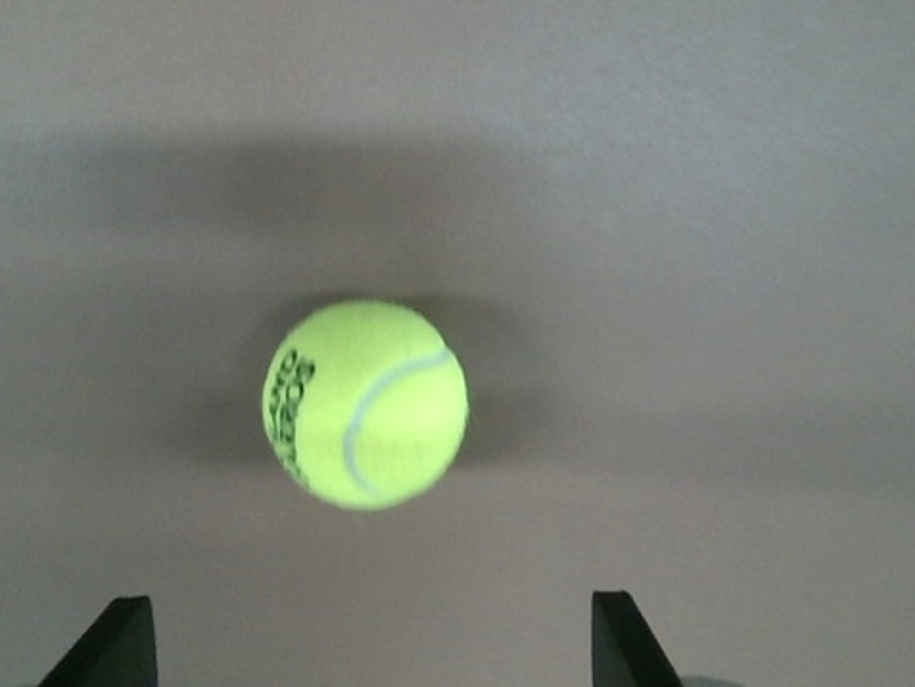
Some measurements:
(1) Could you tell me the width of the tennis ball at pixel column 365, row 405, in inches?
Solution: It's about 2.4 inches across.
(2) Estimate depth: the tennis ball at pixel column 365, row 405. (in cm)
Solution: Estimated at 21.0 centimetres.
